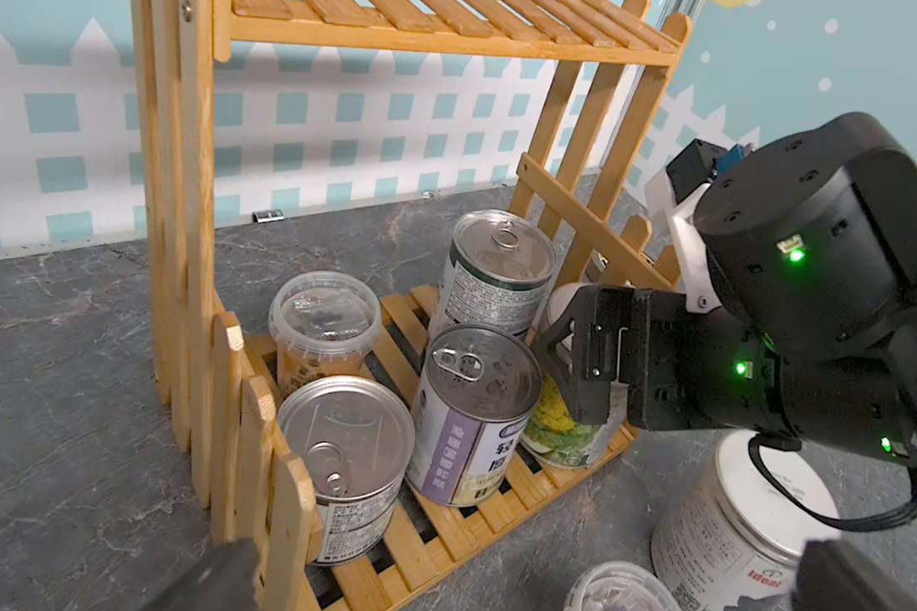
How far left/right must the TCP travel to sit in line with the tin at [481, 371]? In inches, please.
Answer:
1 inch to the left
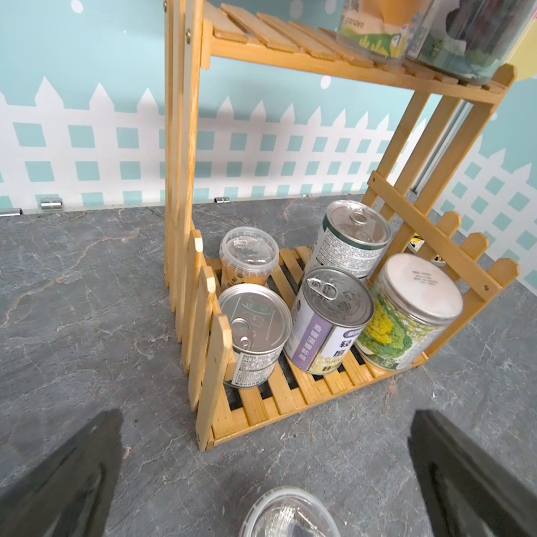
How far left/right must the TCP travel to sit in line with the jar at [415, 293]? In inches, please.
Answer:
6 inches to the right
